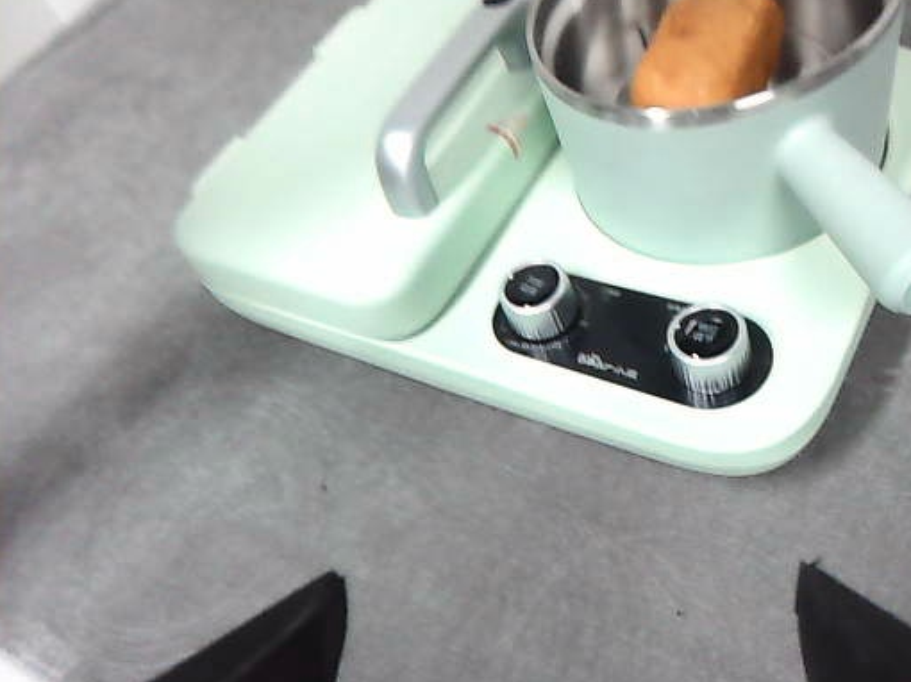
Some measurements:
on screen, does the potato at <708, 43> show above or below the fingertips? The potato at <708, 43> appears above the fingertips in the camera image.
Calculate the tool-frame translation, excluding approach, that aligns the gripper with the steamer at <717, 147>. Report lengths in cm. Move 5.6 centimetres to the right and 5.2 centimetres up.
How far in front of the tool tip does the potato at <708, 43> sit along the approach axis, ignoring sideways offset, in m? 0.252 metres along the approach axis.
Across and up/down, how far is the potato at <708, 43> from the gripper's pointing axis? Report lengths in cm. The sideways and vertical offset from the gripper's axis to the potato at <708, 43> is 5.5 centimetres to the right and 8.9 centimetres up.
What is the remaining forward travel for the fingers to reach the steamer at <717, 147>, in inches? About 8.7 inches.
